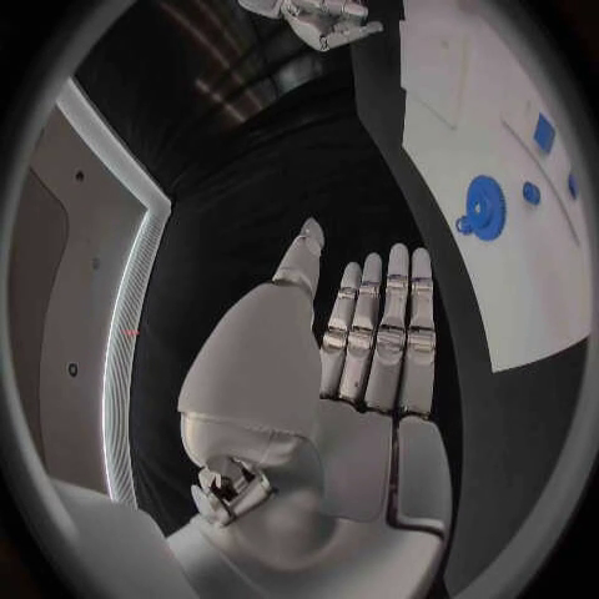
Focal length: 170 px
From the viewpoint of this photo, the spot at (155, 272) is one hundred twenty-two centimetres away.
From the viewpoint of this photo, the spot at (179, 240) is one hundred sixteen centimetres away.
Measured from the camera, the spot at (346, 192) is seventy-one centimetres away.
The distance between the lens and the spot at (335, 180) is seventy-five centimetres.
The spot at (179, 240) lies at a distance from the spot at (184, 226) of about eleven centimetres.
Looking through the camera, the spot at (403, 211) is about fifty-five centimetres away.
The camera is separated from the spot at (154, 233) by one hundred twenty-nine centimetres.
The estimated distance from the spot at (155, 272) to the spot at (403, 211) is one hundred eighty-seven centimetres.
